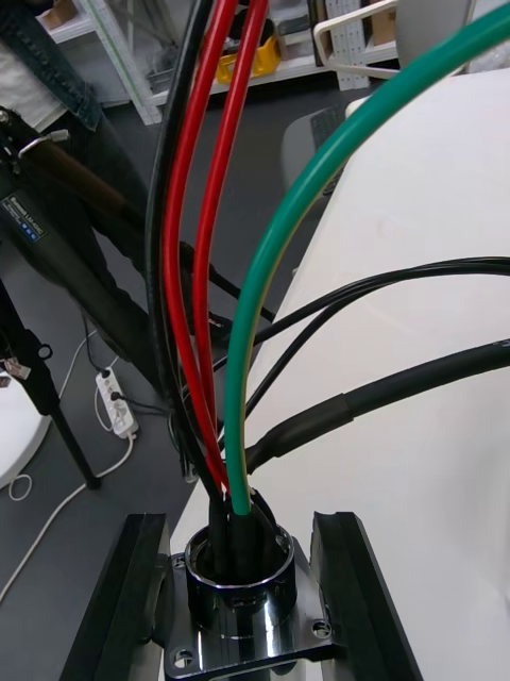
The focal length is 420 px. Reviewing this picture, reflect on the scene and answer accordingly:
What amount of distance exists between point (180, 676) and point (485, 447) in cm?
32.1

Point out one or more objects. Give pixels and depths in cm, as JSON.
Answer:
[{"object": "round metal socket", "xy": [239, 580], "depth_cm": 8.6}]

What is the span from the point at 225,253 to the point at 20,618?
1.349m

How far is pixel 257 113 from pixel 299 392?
2475 millimetres

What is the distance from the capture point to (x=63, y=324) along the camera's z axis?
1653mm

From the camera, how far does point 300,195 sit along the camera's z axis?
0.208 feet

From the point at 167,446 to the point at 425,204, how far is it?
2.814 ft

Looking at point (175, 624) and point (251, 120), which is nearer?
point (175, 624)

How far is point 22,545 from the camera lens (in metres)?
1.042

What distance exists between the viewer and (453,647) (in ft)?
0.853

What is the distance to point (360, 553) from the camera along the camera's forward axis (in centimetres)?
8.4

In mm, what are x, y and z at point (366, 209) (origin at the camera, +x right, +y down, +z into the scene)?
(152, -173, 552)

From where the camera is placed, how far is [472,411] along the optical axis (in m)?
0.346

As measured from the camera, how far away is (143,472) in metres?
1.062

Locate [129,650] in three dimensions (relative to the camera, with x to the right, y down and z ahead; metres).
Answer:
(-0.019, 0.048, 0.064)

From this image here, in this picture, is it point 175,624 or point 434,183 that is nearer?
point 175,624

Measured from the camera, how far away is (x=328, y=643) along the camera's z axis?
76mm

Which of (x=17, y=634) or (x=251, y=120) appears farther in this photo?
(x=251, y=120)
